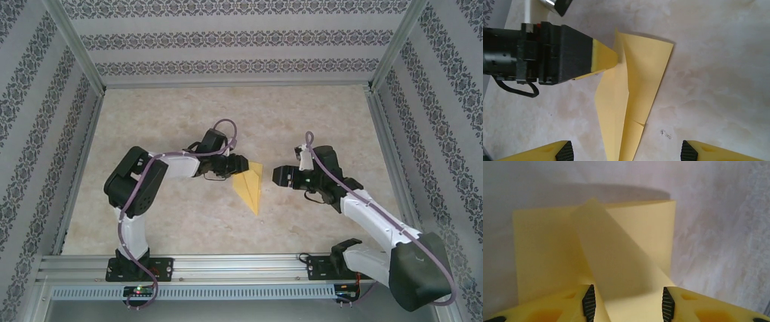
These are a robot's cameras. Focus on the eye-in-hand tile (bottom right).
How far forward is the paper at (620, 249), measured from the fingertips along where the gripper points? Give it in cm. 1.6
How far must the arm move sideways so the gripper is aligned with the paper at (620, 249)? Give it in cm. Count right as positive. -0.4
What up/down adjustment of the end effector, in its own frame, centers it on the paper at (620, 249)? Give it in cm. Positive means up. +1.4
